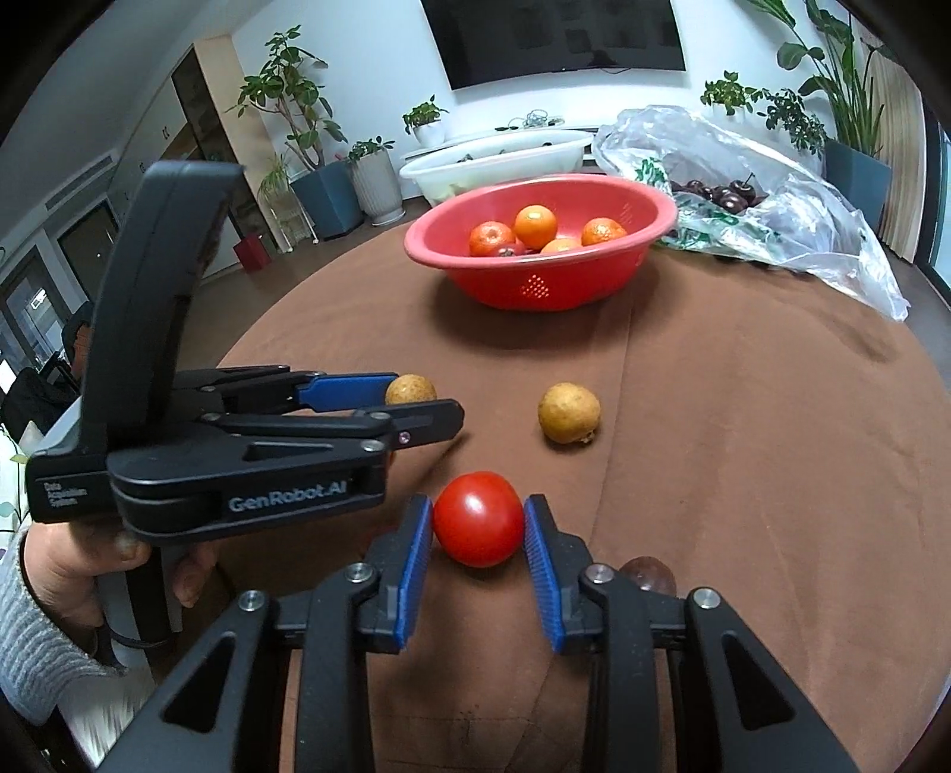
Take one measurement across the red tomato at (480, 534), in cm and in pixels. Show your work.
Actual size ≈ 3.2 cm
Edges: (470, 473), (486, 568)
Apparent size = √((486 - 470)² + (568 - 473)²) = 96 px
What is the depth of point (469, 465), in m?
0.167
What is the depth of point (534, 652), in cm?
10.5
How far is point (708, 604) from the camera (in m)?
0.061
